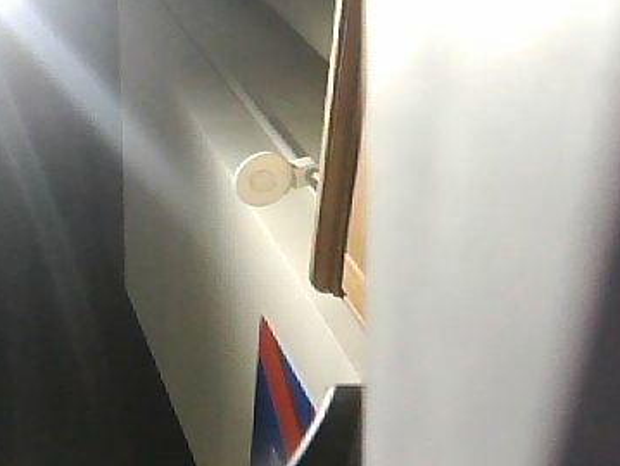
[request] how far is the surface at column 558, row 99 from the surface at column 586, row 347 in real life
[millimetres]
[reply] It's about 13mm.
[request] The surface at column 617, row 340 is how far from the camera? [millimetres]
[reply] 41mm.
[request] For this image, determine the depth of the surface at column 586, row 347. [millimetres]
[reply] Looks like 42mm.
